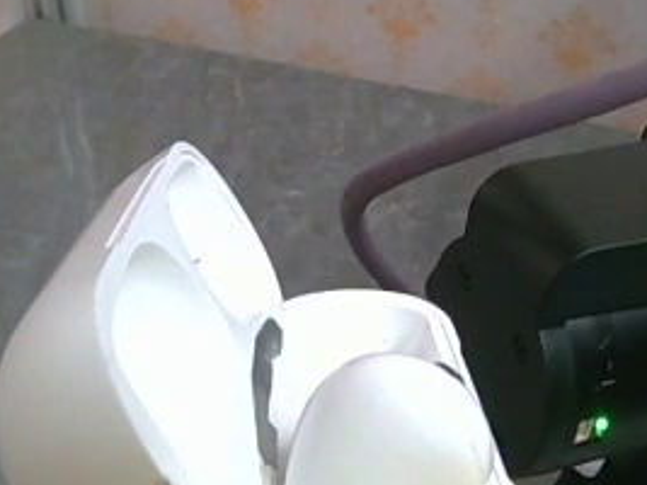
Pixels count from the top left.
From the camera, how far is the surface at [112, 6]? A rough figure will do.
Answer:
88 centimetres
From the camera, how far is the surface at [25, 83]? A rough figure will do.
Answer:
75 centimetres
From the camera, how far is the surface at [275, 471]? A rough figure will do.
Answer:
7 centimetres
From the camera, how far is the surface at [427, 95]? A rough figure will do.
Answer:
72 centimetres
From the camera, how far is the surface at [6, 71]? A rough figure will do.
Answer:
76 centimetres
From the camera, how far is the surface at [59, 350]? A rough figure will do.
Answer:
6 centimetres
